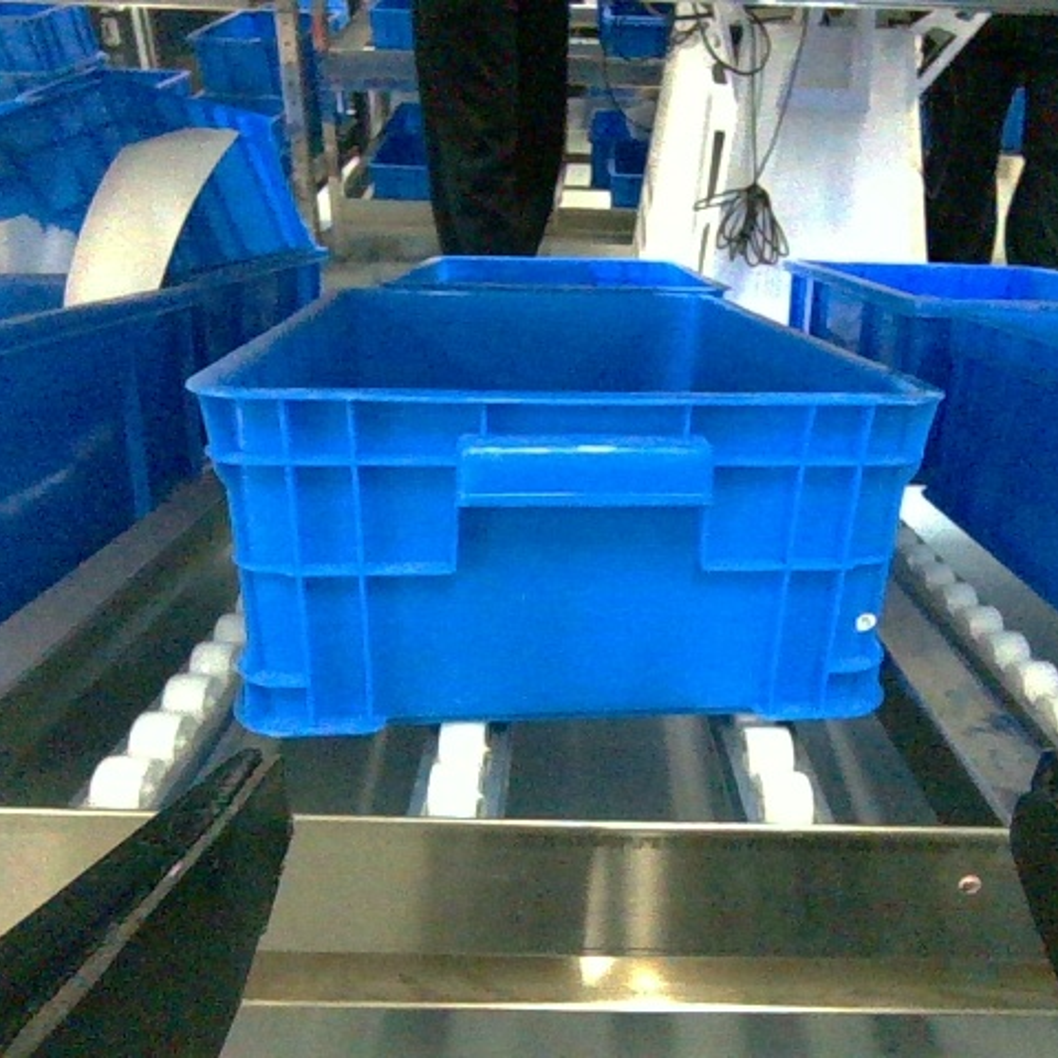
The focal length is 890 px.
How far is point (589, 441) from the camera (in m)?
0.36
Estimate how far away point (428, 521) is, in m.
0.38
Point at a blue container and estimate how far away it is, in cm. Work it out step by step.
Pixel: (585, 501)
Edge pixels: (232, 516), (900, 493)
Size in pixels = sqrt((900 - 232)^2 + (516 - 493)^2) = 668 px
Real size: about 29.2 cm
Distance from the camera = focal length * real size / size in pixels = 890 * 29.2 / 668 = 38.9 cm
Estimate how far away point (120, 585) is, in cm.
52.4
